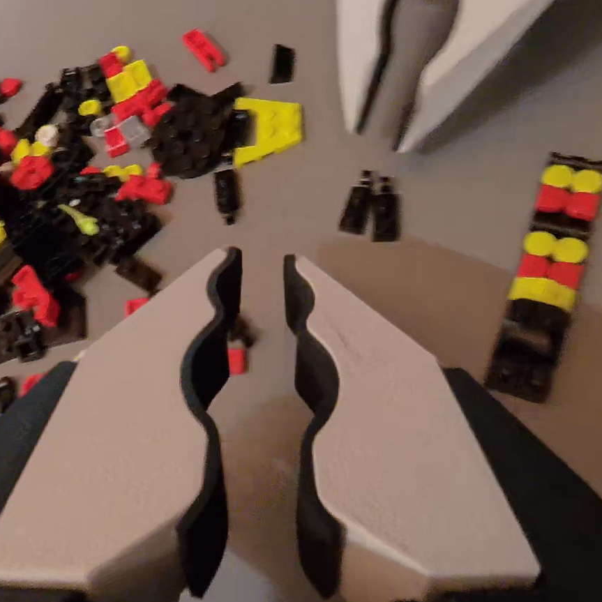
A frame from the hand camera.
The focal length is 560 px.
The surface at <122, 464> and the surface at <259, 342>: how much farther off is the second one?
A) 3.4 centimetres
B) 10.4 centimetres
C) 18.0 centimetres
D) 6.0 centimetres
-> B
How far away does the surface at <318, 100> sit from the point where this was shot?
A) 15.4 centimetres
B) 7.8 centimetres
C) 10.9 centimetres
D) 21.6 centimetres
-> D
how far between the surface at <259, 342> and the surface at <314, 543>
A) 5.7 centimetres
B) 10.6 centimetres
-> B
